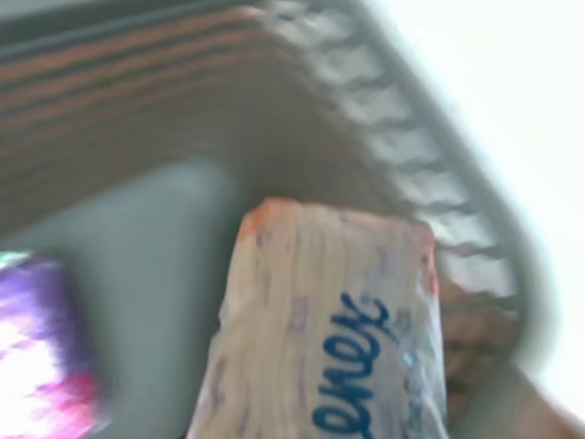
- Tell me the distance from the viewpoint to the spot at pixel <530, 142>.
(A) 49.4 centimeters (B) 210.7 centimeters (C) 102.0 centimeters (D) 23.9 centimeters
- A
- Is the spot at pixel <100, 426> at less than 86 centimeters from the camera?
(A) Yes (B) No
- A
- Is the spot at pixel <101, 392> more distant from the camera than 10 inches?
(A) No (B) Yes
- B
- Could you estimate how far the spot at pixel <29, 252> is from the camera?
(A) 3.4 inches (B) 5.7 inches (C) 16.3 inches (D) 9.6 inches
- C
